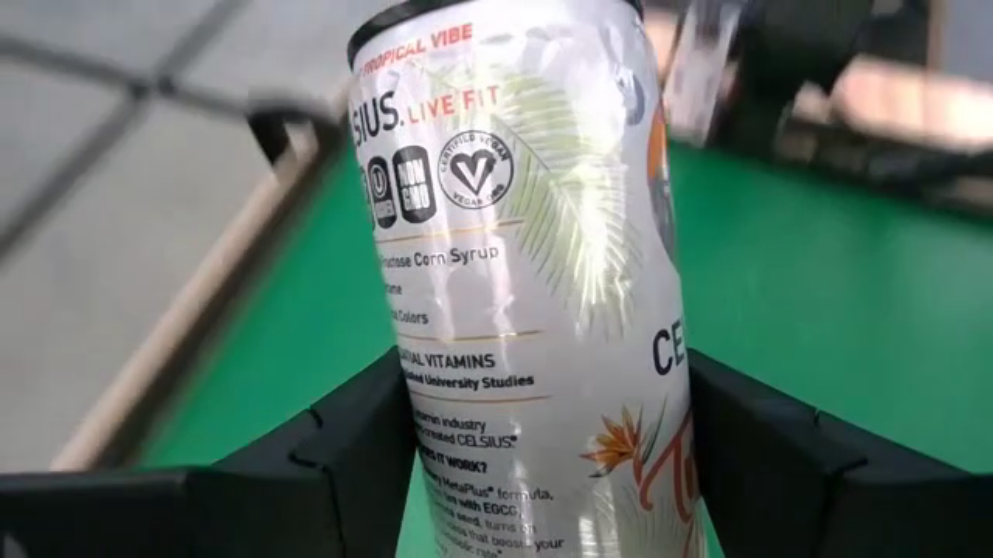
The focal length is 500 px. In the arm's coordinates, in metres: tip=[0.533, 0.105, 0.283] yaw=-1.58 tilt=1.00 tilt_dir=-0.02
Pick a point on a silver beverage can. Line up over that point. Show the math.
Silver beverage can: pixel (528, 265)
Where the gripper would land: (547, 371)
Offset right in the image ≈ -0.006 m
Offset up in the image ≈ -0.002 m
Image right, in the arm's axes = (cos(yaw), sin(yaw)) = (cos(-1.58), sin(-1.58)) = (-0.009, -1.000)
Image up, in the arm's axes = (-sin(yaw), cos(yaw)) = (1.000, -0.009)
Move = offset right · image right + offset up · image up = -0.006 · (-0.009, -1.000) + (-0.002) · (1.000, -0.009) = (-0.002, 0.006) m
Target = tip + move = (0.533, 0.105) + (-0.002, 0.006) = (0.531, 0.111) m
Distance to move = √((-0.002)² + 0.006²) = 0.006 m
Lined up before the move (within 0.02 m)? 0.006 < 0.02, so yes
